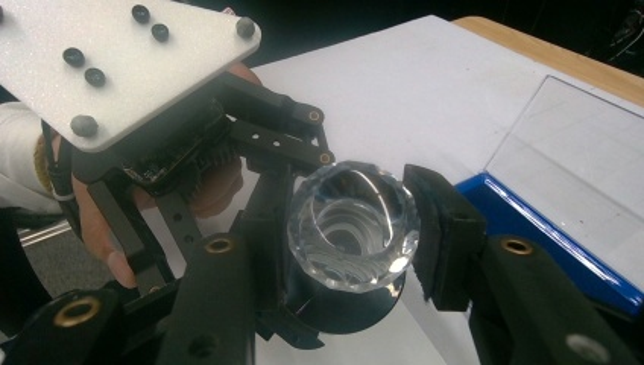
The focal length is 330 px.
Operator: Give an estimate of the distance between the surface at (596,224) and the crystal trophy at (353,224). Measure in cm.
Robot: About 25.5cm
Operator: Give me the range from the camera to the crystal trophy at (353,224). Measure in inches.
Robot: About 3.5in
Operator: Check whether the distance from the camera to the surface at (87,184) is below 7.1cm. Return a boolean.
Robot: False
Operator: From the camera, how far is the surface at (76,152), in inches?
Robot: About 5.1in
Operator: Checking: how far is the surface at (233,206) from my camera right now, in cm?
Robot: About 28.4cm
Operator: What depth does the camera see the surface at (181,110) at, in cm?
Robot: About 14.1cm
